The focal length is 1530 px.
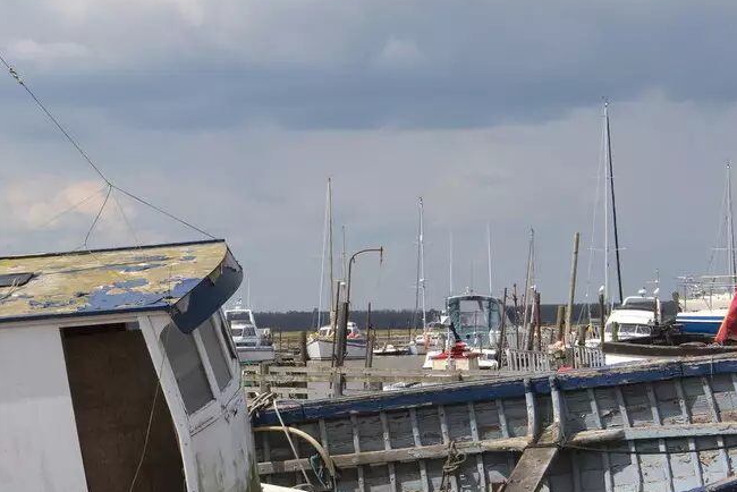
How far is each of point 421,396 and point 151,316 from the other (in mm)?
4055

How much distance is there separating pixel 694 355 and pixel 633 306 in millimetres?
47004

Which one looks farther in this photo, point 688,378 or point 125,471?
point 688,378

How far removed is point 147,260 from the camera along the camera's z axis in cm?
1149

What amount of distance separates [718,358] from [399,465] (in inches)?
113

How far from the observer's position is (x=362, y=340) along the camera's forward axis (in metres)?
61.3

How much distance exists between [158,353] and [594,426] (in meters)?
4.46

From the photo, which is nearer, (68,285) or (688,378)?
(68,285)

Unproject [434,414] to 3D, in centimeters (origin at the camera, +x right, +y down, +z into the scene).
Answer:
(58, 150, 1372)

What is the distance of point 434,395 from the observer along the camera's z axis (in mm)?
13668

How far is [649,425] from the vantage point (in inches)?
510

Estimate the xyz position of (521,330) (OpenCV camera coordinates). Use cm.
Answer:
(431, 244, 4460)

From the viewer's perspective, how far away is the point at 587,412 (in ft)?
43.4

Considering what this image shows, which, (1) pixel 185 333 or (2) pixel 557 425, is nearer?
(1) pixel 185 333

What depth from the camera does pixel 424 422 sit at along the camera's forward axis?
1374cm

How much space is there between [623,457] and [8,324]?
544 centimetres

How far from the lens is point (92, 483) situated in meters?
10.6

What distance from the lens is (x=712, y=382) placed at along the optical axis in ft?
42.4

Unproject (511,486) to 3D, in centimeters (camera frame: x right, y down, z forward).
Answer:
(112, 190, 1222)

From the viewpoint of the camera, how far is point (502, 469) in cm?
1340

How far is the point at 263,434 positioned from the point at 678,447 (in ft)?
12.1
